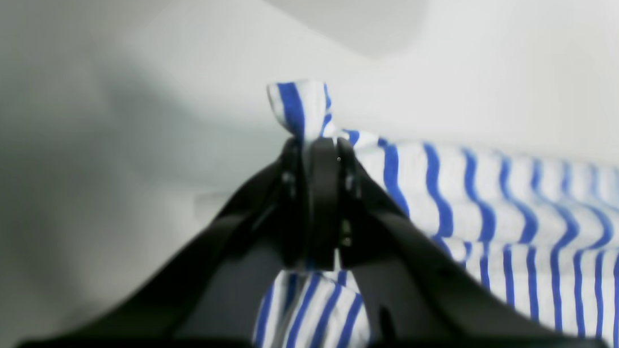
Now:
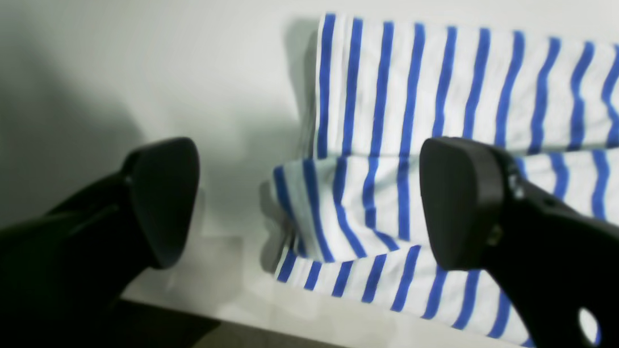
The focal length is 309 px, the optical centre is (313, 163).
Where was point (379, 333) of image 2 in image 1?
out of view
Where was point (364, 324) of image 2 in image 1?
out of view
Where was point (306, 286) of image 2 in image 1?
out of view
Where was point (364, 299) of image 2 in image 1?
out of view
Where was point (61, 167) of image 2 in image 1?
out of view
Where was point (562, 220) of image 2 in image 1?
on the gripper
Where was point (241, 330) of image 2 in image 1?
out of view
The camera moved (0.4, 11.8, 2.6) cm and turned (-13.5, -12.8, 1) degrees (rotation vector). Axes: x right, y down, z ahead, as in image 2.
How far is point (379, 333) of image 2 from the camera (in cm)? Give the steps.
Match in image 1: out of view, so can't triangulate
Depth ≈ 18.1 cm
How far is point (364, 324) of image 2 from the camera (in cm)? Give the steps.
Match in image 1: out of view, so can't triangulate
Depth ≈ 18.2 cm
